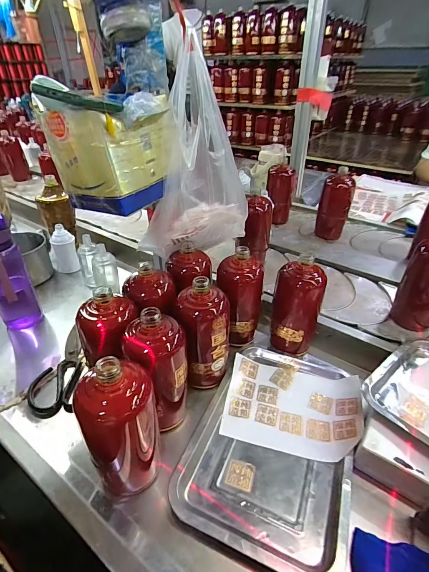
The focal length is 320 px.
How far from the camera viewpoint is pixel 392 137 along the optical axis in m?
2.21

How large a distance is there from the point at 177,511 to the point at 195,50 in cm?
58.5

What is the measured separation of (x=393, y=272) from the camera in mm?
729

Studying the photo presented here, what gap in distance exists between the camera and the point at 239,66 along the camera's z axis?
1692 millimetres

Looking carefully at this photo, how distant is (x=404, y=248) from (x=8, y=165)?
4.819 ft

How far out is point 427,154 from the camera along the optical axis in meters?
1.44

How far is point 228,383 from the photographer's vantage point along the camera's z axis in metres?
0.53

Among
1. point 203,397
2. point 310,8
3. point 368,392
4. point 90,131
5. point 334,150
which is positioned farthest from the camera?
point 334,150

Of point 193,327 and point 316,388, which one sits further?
point 316,388

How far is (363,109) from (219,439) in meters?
2.59

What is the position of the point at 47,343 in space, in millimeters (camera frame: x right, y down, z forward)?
(-352, 122, 665)

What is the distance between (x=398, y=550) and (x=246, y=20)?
79.09 inches

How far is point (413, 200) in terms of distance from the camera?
1.07m

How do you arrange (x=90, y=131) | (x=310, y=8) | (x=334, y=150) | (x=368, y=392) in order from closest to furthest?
(x=90, y=131) → (x=368, y=392) → (x=310, y=8) → (x=334, y=150)

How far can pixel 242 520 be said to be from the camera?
1.210 feet

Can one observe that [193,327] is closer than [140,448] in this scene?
No

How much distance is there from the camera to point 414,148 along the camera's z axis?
206.2cm

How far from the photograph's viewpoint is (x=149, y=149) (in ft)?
1.50

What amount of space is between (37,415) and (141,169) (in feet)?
1.32

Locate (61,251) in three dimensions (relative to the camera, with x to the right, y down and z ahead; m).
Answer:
(-0.379, -0.086, 0.782)

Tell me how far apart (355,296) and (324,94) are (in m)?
0.69

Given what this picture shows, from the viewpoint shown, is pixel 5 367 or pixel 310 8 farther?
pixel 310 8

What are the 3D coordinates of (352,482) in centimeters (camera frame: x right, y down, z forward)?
(17.2, 24.5, 39.4)
